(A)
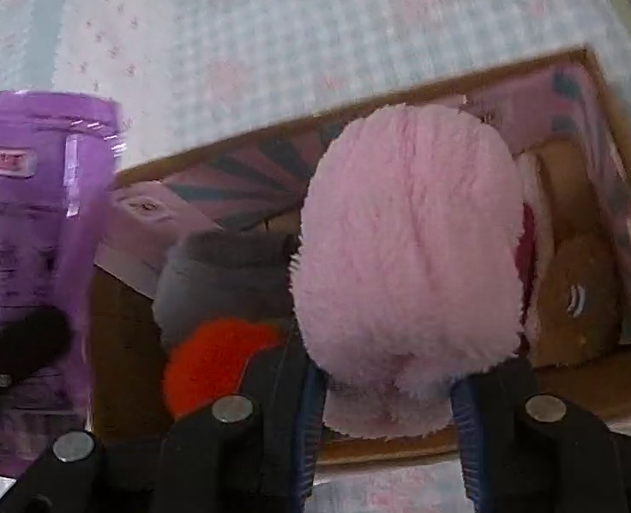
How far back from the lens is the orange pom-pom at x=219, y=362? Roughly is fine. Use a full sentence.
The orange pom-pom at x=219, y=362 is at a depth of 261 millimeters.
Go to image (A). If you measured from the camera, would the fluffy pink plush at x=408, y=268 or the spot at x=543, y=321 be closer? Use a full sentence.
Of the spot at x=543, y=321 and the fluffy pink plush at x=408, y=268, the one nearer the lens is the fluffy pink plush at x=408, y=268.
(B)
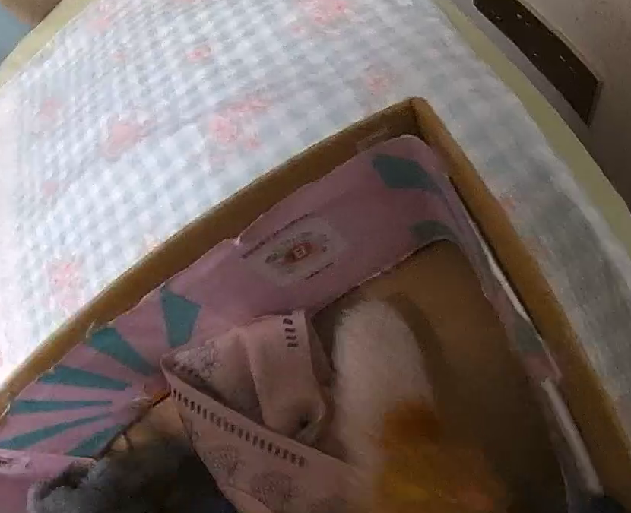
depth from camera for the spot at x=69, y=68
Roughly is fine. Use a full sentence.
The camera is separated from the spot at x=69, y=68 by 402 millimeters.
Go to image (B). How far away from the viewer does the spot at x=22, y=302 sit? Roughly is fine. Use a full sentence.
Looking through the camera, the spot at x=22, y=302 is about 329 millimeters away.
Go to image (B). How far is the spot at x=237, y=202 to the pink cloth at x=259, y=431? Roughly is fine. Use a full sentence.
The vector from the spot at x=237, y=202 to the pink cloth at x=259, y=431 has a length of 93 millimeters.
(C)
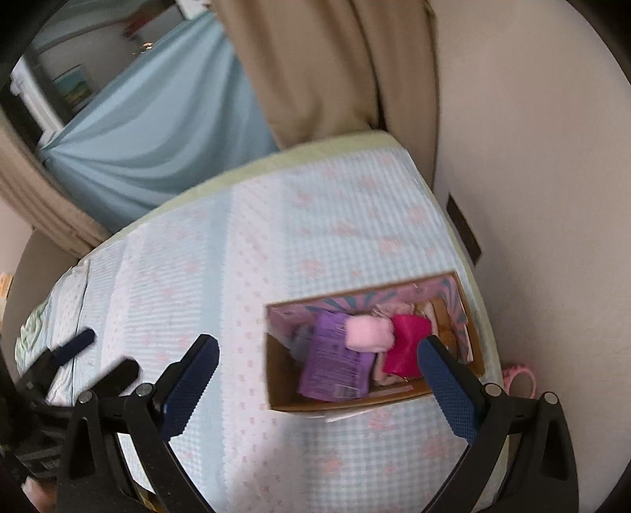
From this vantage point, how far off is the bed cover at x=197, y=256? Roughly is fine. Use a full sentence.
From the lens, the bed cover at x=197, y=256 is about 624 millimeters away.
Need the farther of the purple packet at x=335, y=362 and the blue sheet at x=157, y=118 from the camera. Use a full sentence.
Comparing how far the purple packet at x=335, y=362 and the blue sheet at x=157, y=118 are from the camera, the farther is the blue sheet.
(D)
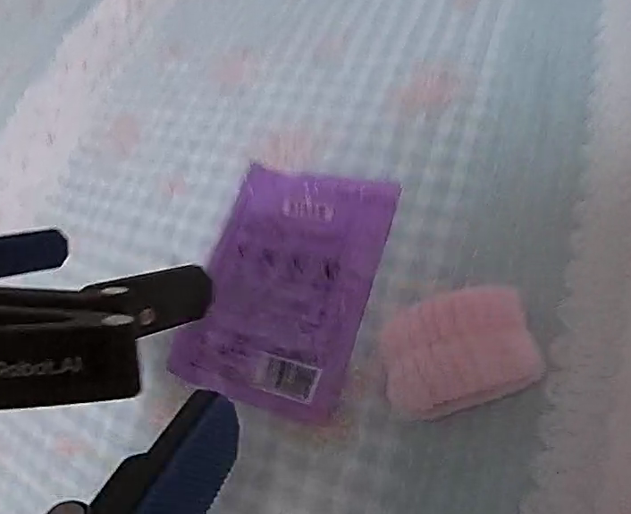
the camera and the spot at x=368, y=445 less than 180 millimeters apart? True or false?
false
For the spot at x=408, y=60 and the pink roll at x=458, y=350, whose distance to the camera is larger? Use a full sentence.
Of the spot at x=408, y=60 and the pink roll at x=458, y=350, the more remote from the camera is the spot at x=408, y=60.
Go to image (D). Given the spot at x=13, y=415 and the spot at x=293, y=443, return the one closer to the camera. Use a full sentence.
Of the spot at x=13, y=415 and the spot at x=293, y=443, the one in front from the camera's view is the spot at x=293, y=443.
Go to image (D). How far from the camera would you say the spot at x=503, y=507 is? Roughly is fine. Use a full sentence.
From where the picture was taken, the spot at x=503, y=507 is about 225 millimeters away.
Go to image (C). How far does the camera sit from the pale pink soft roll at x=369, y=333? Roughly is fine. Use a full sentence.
The depth of the pale pink soft roll at x=369, y=333 is 342 millimeters.
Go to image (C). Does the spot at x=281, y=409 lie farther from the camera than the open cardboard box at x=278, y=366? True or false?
false
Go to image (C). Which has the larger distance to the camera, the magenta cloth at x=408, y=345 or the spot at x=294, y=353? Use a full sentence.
Of the magenta cloth at x=408, y=345 and the spot at x=294, y=353, the camera is farther from the spot at x=294, y=353.
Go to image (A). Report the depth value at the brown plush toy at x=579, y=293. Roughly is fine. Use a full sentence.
Along the camera's viewing axis, the brown plush toy at x=579, y=293 is 245 millimeters out.
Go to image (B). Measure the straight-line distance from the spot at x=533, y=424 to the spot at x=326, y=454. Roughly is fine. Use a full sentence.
Taking depth into account, the spot at x=533, y=424 and the spot at x=326, y=454 are 85 millimeters apart.
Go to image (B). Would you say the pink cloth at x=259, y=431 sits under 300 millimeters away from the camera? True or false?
true
